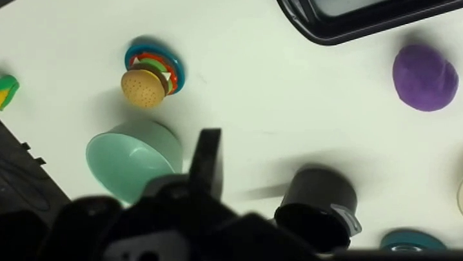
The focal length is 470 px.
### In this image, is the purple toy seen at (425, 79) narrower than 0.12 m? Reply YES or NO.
YES

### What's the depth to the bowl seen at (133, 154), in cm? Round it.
83

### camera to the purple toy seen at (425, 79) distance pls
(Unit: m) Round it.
0.54

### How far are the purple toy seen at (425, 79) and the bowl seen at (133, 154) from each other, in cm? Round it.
52

